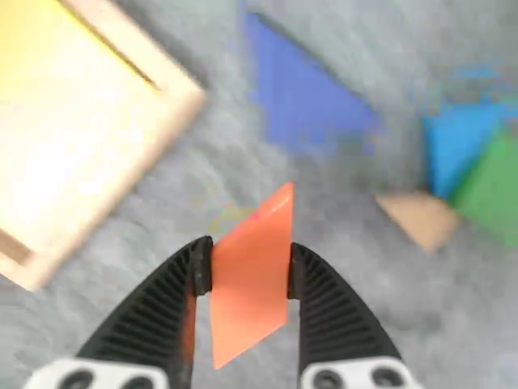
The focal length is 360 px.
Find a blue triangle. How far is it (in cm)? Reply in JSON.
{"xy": [310, 109], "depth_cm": 14.2}
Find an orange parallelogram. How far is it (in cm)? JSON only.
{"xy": [251, 257], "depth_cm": 12.8}
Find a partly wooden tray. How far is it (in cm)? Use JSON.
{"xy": [95, 100], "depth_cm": 14.5}
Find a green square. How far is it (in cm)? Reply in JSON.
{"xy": [486, 198], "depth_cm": 15.2}
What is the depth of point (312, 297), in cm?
10.2
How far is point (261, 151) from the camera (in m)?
0.16
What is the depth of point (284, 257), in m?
0.13
